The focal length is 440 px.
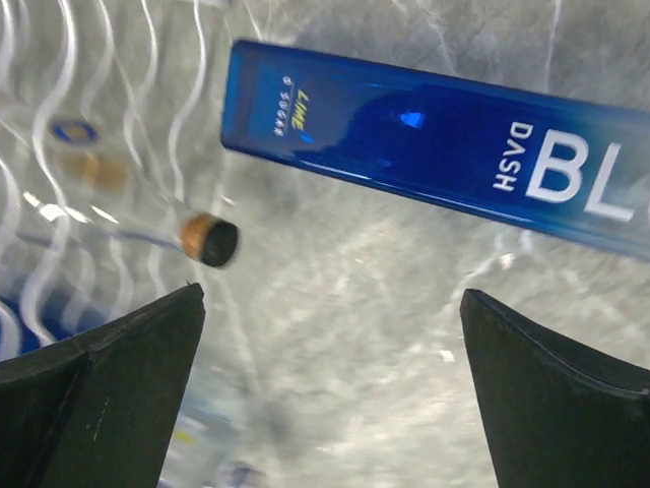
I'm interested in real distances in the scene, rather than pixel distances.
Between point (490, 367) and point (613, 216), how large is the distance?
0.366 ft

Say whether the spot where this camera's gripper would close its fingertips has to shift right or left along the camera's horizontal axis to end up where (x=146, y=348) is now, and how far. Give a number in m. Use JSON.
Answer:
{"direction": "left", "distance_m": 0.046}

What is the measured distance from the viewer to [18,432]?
0.228ft

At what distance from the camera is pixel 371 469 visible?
0.327m

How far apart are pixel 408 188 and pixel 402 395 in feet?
0.532

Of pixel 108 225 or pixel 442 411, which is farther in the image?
pixel 108 225

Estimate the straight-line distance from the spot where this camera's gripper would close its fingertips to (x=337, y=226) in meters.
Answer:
0.150

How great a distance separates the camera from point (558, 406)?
0.079 meters

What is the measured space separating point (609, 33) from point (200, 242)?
24.5cm

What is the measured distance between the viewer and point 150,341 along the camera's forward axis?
11.3cm

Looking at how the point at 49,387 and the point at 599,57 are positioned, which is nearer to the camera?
the point at 49,387

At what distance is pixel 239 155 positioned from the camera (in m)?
0.312

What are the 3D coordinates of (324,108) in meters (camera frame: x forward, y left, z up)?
(0.219, 0.000, 0.067)

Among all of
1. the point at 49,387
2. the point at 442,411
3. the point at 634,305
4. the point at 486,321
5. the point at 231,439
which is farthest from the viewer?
the point at 231,439

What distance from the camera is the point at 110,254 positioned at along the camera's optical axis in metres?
0.373

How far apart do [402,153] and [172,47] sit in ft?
0.661

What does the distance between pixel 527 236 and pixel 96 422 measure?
0.770 ft

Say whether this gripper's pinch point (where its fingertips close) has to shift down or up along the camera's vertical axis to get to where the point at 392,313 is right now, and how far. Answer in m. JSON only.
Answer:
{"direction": "down", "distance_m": 0.029}

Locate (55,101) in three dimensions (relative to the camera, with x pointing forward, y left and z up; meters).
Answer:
(0.356, 0.213, 0.113)

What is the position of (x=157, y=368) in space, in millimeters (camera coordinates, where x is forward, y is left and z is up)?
(117, 44, -33)

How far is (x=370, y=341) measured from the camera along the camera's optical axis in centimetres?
30.5

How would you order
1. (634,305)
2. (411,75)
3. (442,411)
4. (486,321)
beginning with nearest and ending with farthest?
1. (486,321)
2. (411,75)
3. (634,305)
4. (442,411)

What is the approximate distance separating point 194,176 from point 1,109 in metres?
0.195

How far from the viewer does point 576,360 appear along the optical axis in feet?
0.274

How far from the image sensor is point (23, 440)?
0.071 m

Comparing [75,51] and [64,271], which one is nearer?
[75,51]

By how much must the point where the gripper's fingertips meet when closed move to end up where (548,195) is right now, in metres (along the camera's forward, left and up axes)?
(0.040, -0.097, 0.039)
